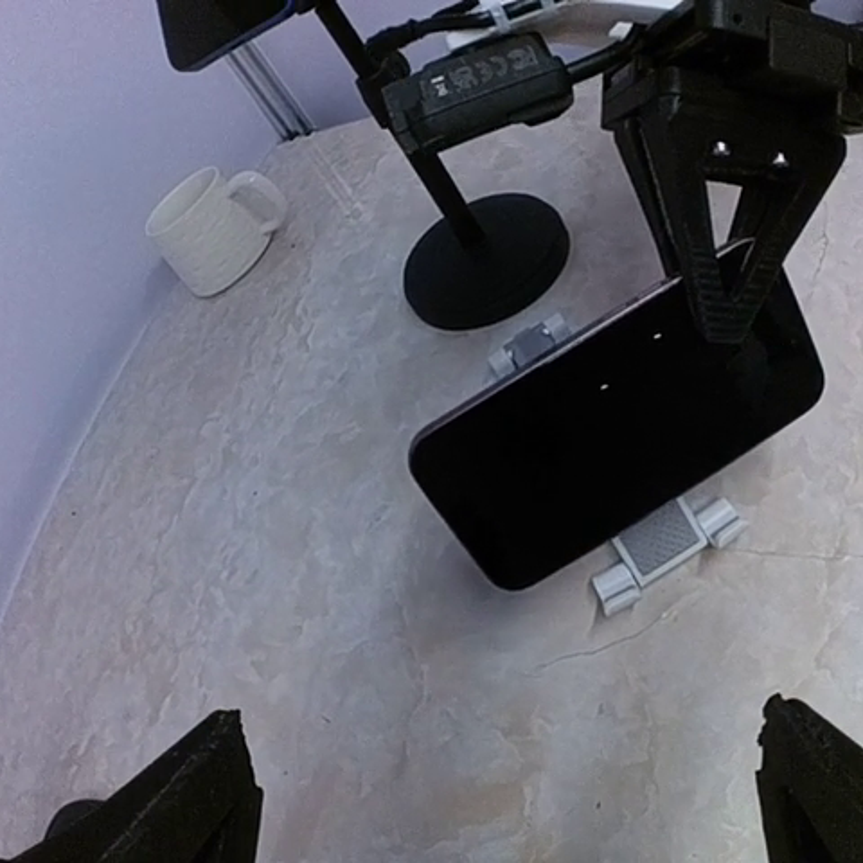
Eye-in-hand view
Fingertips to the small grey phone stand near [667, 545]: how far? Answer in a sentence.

The straight-line distance between the gripper tips and the small grey phone stand near [667, 545] is 6.7 in.

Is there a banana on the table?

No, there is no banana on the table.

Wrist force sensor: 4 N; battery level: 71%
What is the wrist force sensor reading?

4 N

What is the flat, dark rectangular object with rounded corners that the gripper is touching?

It looks like a smartphone.

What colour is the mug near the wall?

The mug is white.

